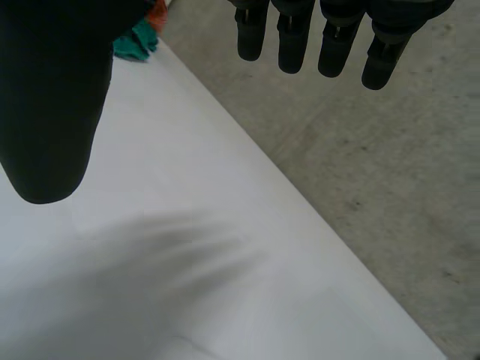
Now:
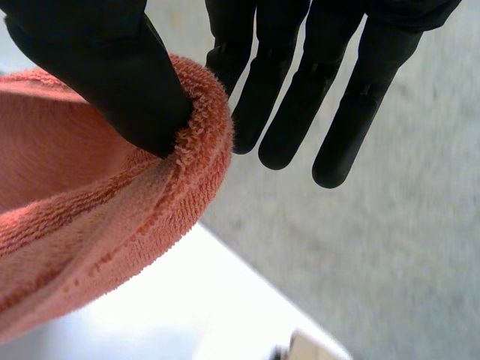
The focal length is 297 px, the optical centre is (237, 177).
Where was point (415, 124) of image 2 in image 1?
out of view
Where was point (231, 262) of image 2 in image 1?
[341, 248]
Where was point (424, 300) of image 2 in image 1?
out of view
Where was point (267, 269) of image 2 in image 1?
[385, 269]
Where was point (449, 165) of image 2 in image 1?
out of view
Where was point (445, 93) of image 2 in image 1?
out of view
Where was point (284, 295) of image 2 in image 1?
[404, 307]
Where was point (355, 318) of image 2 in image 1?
out of view
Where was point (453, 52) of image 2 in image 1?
out of view
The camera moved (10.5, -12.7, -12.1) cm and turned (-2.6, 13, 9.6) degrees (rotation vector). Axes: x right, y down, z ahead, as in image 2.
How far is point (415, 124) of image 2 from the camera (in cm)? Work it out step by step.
Match in image 1: out of view, so can't triangulate
Depth by eye ≈ 65.2 cm
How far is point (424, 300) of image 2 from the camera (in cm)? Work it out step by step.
Match in image 1: out of view, so can't triangulate
Depth by eye ≈ 68.8 cm
